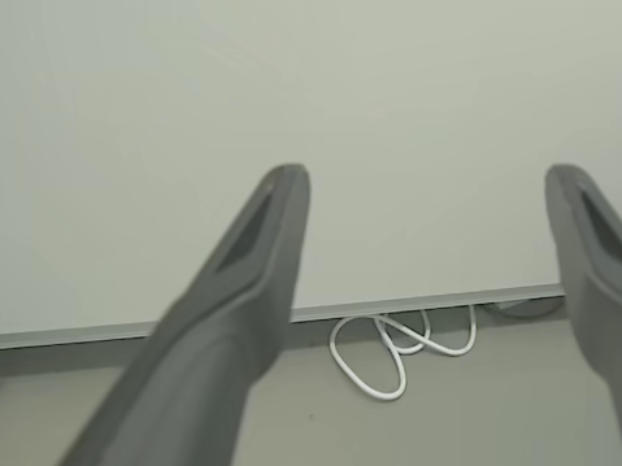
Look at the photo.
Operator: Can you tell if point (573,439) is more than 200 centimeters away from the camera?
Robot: No
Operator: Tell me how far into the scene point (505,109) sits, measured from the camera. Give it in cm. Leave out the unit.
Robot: 68.3
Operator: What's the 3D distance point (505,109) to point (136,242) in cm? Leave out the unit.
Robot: 44.0
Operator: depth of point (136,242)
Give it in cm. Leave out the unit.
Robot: 76.8
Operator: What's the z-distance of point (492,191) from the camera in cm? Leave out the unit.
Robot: 74.1
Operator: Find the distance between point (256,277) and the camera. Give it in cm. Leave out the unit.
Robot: 8.7
